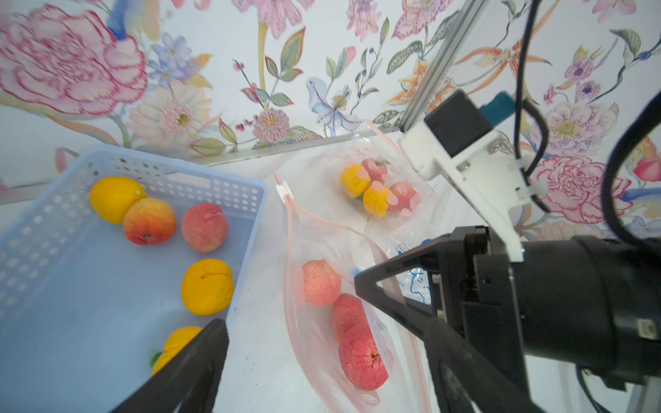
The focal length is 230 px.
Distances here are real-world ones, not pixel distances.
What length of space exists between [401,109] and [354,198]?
416 millimetres

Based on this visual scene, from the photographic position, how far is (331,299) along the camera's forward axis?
297 mm

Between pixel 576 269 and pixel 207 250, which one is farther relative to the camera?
pixel 207 250

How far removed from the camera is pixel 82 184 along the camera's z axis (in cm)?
31.6

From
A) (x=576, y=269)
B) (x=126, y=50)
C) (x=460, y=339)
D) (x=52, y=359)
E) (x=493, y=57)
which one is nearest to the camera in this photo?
(x=460, y=339)

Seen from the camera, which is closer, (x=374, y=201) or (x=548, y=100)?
(x=374, y=201)

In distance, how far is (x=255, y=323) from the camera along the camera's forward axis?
12.85 inches

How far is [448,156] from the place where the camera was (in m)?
0.131

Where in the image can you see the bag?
[310, 229]

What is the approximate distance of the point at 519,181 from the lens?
0.430ft

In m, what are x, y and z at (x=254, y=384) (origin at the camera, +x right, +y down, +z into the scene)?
(-0.091, 0.214, 0.288)

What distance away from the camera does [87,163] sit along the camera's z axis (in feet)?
1.048

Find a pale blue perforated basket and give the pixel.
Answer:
[255,201]

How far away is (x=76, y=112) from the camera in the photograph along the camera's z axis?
0.344 m

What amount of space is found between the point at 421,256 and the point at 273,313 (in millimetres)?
265

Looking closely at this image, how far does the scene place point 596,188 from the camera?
18.32 inches

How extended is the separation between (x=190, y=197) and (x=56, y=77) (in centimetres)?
21.5

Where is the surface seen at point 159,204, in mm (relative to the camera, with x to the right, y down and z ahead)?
(-240, 4, 332)

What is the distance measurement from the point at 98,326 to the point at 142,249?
97 millimetres
